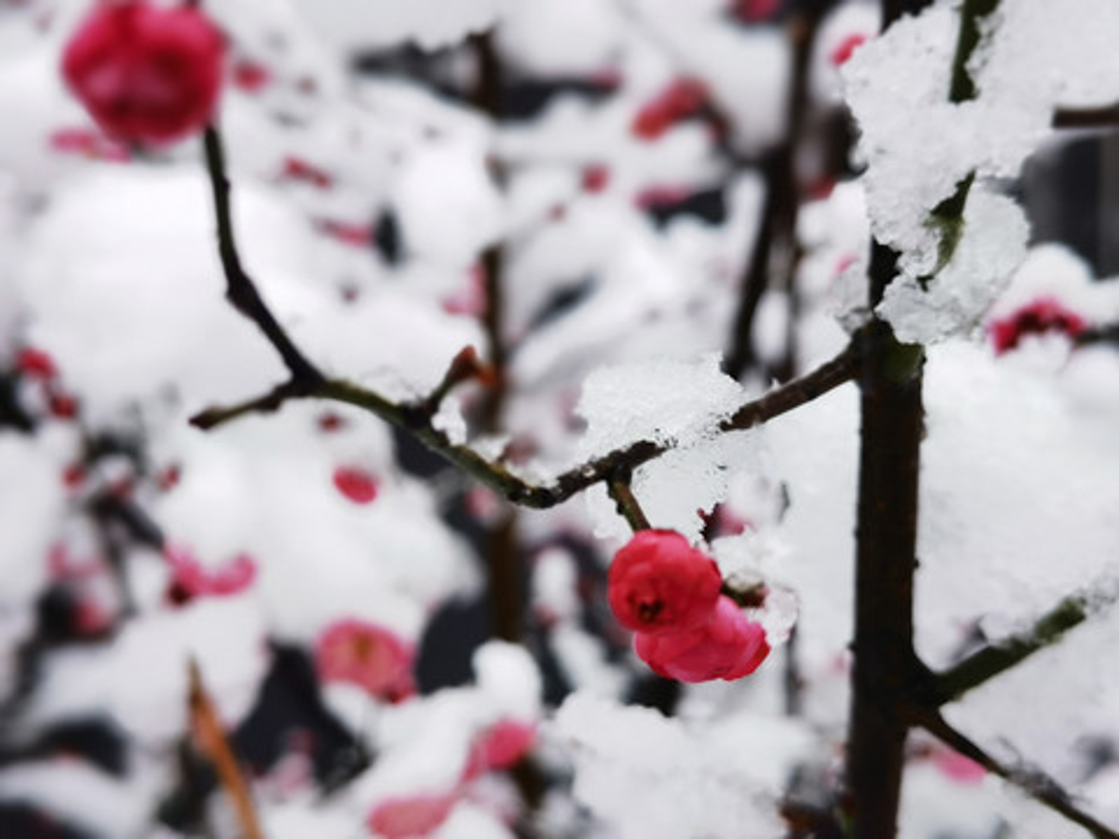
Q: What depth would a depth sensor at the camera report for the red blossom cluster at (681, 611)? Tell me briefly.
A: It's 0.208 metres away.
